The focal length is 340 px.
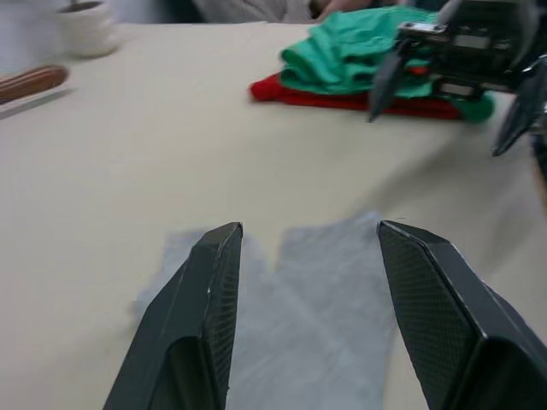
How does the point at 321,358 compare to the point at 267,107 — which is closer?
the point at 321,358

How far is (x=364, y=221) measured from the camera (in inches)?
9.90

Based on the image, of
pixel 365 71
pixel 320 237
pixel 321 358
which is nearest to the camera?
pixel 321 358

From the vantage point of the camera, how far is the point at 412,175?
0.942 feet

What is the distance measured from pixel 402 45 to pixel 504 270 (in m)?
0.17

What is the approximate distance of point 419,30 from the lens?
23.8 centimetres

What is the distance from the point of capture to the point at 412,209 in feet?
0.84

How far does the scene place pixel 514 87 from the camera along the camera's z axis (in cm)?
22.2

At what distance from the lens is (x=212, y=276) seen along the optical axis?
67 mm

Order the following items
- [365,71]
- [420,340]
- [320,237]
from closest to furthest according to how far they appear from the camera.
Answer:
1. [420,340]
2. [320,237]
3. [365,71]

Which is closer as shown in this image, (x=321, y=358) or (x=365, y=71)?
(x=321, y=358)

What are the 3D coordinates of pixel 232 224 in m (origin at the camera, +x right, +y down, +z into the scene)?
(-0.011, 0.006, 0.094)

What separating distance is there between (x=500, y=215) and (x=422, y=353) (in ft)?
0.72

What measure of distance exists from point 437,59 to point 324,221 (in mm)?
145

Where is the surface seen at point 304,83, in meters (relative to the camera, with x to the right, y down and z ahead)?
(0.037, -0.142, 0.397)

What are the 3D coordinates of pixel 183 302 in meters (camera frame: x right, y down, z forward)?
(-0.017, 0.018, 0.063)

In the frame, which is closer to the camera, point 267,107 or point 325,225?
point 325,225

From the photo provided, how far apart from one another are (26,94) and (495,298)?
582 mm

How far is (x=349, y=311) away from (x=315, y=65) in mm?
285

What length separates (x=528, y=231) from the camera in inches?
9.16

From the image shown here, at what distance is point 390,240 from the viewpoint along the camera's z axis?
93 mm

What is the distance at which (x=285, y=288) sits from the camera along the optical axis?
212mm

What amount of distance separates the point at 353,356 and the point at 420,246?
0.406ft
